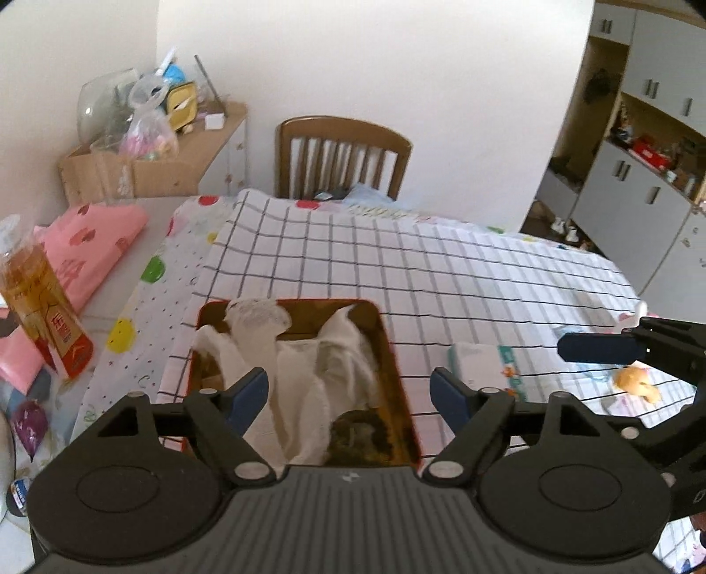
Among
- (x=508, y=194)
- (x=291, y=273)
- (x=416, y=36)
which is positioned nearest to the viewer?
(x=291, y=273)

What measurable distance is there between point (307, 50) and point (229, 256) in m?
0.868

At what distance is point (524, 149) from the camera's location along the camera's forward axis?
1.169 metres

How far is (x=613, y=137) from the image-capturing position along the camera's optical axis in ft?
5.752

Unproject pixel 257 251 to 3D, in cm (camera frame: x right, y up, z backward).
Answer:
(-13.5, 6.2, -46.6)

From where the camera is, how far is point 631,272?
5.664ft

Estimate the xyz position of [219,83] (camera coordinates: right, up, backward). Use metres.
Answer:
(-0.449, 0.725, -0.905)

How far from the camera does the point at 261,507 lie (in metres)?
0.047

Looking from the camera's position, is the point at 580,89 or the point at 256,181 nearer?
the point at 256,181

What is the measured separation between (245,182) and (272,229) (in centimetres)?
71.6

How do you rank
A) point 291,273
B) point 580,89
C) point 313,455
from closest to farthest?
point 313,455
point 291,273
point 580,89

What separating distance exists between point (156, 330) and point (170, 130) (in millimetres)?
540

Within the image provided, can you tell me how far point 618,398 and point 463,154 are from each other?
1100mm

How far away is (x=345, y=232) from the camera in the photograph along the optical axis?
534 mm

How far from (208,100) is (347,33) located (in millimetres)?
507

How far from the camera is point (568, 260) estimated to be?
61.0cm

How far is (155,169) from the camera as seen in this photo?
526 mm

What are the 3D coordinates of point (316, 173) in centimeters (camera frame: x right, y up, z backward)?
(-12.3, 44.1, -114.5)

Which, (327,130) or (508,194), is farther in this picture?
(508,194)

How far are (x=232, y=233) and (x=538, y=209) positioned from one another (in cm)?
297.4

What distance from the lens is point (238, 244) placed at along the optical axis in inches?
18.14

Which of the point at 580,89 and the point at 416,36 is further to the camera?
the point at 580,89

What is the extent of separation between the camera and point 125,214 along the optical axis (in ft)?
1.438
